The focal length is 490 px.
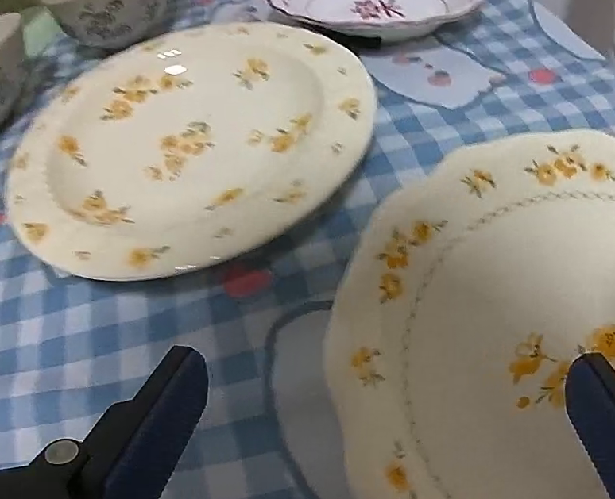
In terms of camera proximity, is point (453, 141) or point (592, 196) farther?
point (453, 141)

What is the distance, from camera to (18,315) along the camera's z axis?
0.706ft

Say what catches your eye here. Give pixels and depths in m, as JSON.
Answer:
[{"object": "blue checked cloth", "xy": [21, 339], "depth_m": 0.206}]

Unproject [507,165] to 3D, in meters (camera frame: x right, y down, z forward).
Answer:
(0.086, -0.036, 0.196)

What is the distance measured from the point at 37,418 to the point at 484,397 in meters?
0.181

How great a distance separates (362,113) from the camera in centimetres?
22.5

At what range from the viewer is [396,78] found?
0.298 m

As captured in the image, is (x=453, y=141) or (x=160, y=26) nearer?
(x=453, y=141)

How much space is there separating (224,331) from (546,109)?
22.4 cm

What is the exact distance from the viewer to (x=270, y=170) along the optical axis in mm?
238

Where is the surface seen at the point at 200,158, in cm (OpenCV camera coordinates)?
(-6.0, -4.9, 26.1)

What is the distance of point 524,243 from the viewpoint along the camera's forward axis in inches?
7.43

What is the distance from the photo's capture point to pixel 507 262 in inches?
7.29

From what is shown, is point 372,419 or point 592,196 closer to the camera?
point 372,419

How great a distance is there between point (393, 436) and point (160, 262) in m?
0.106

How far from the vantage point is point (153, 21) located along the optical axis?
0.366m

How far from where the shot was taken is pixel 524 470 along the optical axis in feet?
0.450

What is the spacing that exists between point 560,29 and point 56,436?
42.4 cm
